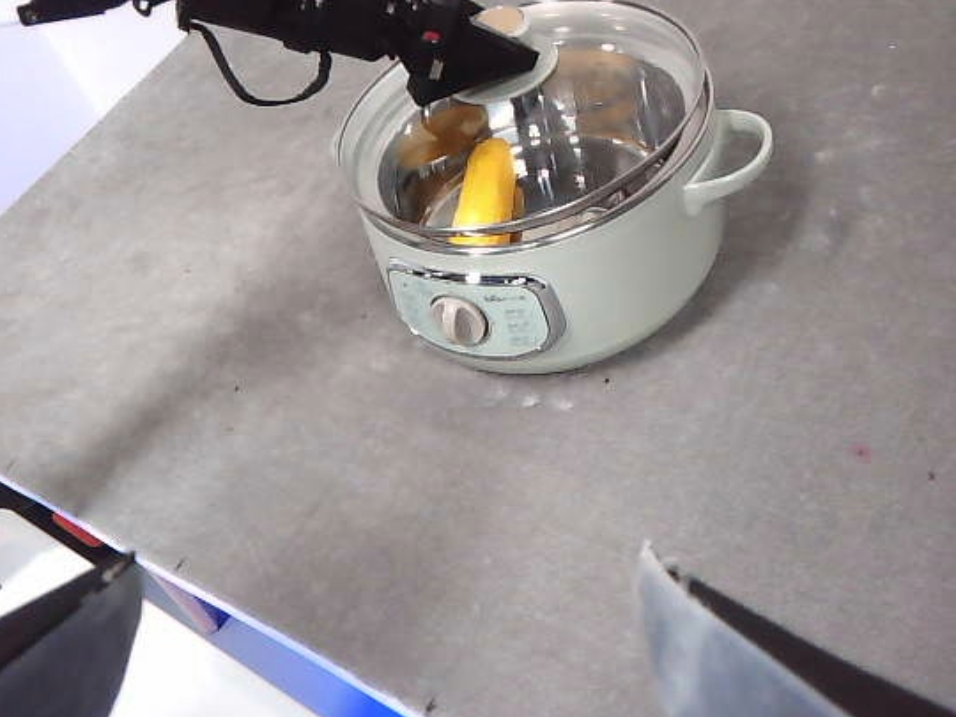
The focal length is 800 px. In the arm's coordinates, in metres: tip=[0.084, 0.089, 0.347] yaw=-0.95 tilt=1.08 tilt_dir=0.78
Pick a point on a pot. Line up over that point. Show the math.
Pot: at (595, 245)
Where the gripper would land: below the image
Gap right in the image ~ 0.057 m
Gap up in the image ~ 0.313 m
Image right, in the arm's axes = (cos(yaw), sin(yaw)) = (cos(-0.95), sin(-0.95)) = (0.582, -0.813)
Image up, in the arm's axes = (-sin(yaw), cos(yaw)) = (0.813, 0.582)
Move = gap right * image right + gap up * image up = 0.057 * (0.582, -0.813) + 0.313 * (0.813, 0.582) = (0.288, 0.136) m
New position = tip + move = (0.084, 0.089) + (0.288, 0.136) = (0.372, 0.225) m
Distance to move = sqrt(0.288**2 + 0.136**2) = 0.318 m
Lined up to begin with (within 0.02 m)? 0.318 >= 0.02, so no
